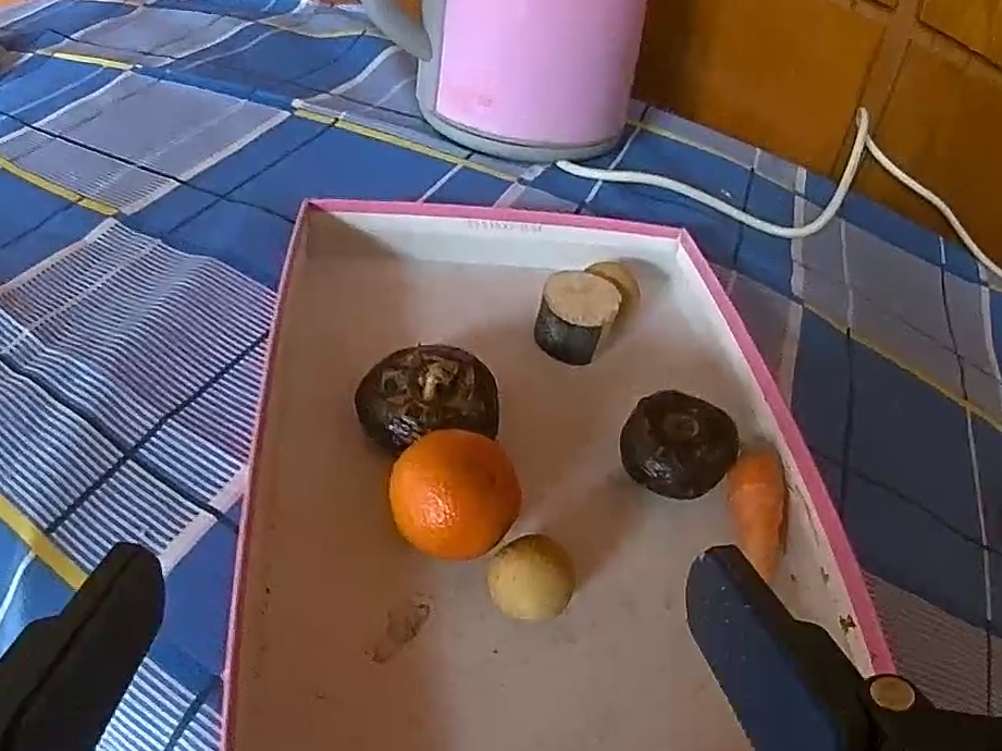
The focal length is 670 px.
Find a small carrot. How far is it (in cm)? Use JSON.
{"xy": [757, 479], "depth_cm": 21.1}
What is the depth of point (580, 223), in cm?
30.3
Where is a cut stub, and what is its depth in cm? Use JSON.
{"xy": [577, 307], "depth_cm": 26.2}
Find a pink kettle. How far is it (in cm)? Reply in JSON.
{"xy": [522, 41], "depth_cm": 35.2}
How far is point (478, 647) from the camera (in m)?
0.18
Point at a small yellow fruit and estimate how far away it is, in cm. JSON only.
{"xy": [534, 573], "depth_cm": 17.5}
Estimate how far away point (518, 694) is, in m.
0.17
